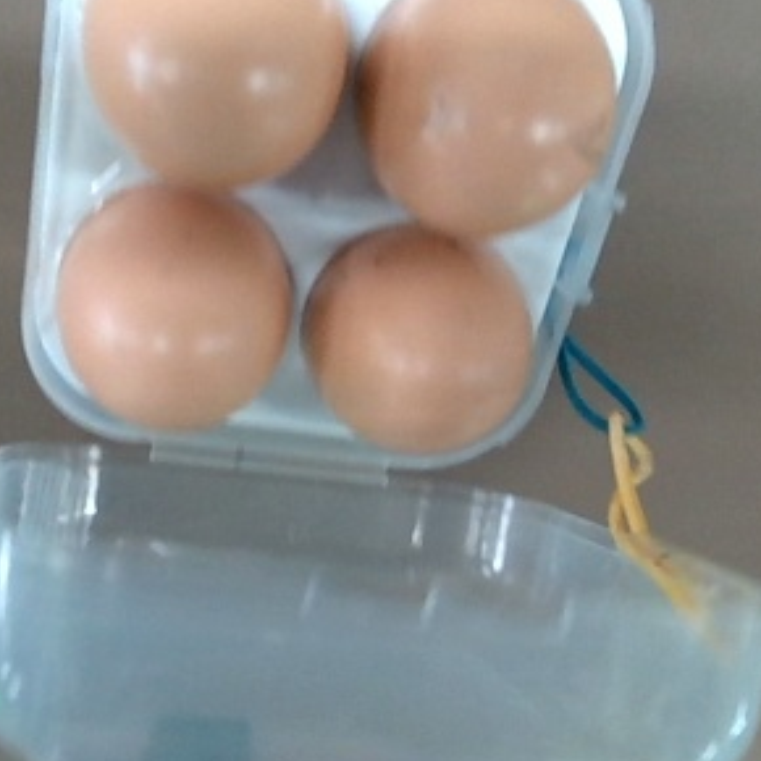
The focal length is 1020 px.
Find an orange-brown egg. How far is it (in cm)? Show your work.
Position in the image: (418, 321)
Opposite edges: (305, 339), (531, 339)
Span in the image = 531 - 305 = 226 px
Actual span: about 4.0 cm
Distance from the camera = focal length * actual span / span in the image = 1020 * 4.0 / 226 = 18.1 cm
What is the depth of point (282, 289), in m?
0.180
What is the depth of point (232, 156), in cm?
15.9
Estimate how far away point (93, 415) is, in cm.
19.1
